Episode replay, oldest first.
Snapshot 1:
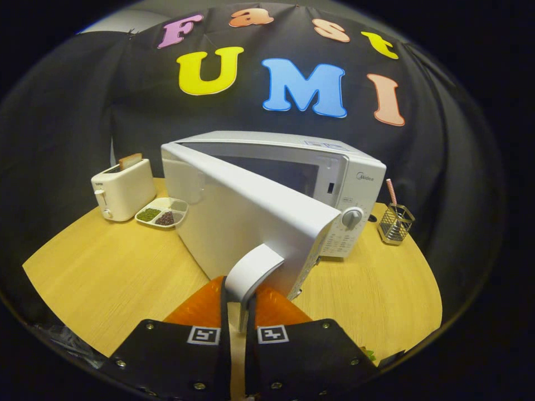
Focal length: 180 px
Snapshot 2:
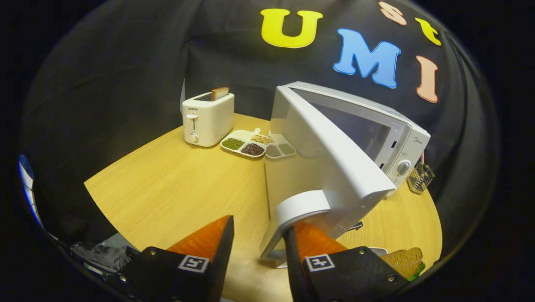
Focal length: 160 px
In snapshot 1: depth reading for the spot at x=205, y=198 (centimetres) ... 18.4
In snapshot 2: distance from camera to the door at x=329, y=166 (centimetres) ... 12.3
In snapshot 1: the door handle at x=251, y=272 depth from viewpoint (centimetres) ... 10.8
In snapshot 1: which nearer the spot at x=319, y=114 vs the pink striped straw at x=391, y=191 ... pink striped straw at x=391, y=191
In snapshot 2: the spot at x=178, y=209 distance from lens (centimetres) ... 29.1
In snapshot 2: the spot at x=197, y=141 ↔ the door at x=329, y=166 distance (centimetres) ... 46.8
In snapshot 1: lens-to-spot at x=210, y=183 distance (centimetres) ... 16.4
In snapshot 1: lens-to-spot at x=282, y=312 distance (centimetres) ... 8.7
